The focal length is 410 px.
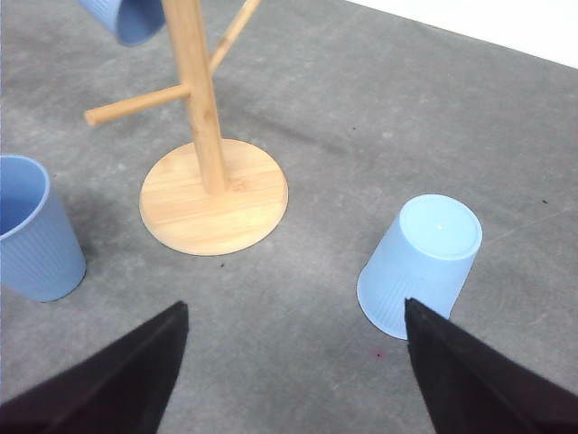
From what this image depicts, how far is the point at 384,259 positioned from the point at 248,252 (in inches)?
5.40

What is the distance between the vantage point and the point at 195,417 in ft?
0.999

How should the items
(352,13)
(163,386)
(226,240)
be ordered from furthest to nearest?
(352,13)
(226,240)
(163,386)

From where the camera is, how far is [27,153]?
456 millimetres

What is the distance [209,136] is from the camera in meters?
0.353

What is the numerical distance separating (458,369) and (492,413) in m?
0.013

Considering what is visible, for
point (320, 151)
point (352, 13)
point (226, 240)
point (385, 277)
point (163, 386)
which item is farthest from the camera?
point (352, 13)

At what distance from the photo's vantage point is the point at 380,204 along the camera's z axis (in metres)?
0.434

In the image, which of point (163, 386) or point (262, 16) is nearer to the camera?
point (163, 386)

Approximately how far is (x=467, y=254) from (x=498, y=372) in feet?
0.672

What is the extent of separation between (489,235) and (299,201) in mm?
196

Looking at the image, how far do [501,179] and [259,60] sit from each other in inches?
14.01

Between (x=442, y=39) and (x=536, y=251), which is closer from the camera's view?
(x=536, y=251)

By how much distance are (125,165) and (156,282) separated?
0.156 m

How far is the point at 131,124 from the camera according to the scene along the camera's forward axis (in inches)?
19.34

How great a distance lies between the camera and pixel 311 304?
362mm

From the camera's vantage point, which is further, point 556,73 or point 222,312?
point 556,73

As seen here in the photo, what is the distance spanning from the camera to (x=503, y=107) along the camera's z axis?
54.0 cm

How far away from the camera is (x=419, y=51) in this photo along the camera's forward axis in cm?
61.2

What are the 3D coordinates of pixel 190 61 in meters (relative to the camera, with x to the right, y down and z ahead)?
(-0.078, -0.113, 0.302)

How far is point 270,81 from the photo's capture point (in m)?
0.553

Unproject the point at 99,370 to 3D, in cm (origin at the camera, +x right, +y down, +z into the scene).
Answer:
(-4.0, 3.1, 8.4)

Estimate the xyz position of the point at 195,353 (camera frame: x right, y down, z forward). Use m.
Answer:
(-0.082, 0.112, 0.332)
